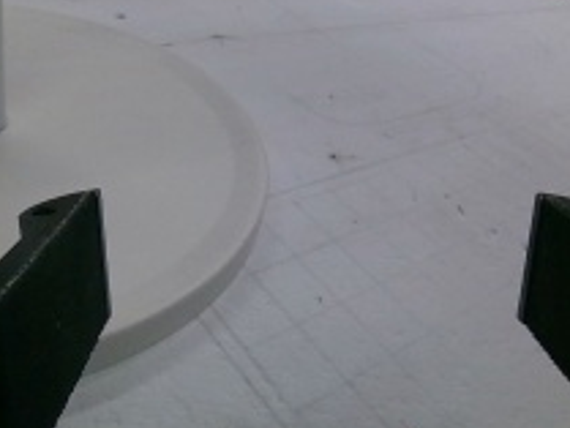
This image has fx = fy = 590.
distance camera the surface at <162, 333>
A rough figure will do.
0.17m.
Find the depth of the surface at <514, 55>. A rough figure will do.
0.44m.
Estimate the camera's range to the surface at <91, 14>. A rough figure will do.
0.32m.
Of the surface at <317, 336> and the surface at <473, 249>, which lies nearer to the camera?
The surface at <317, 336>.
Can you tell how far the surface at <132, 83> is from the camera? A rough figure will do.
0.25m.
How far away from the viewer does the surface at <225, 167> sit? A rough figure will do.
0.22m.
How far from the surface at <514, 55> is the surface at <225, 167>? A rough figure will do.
0.31m.
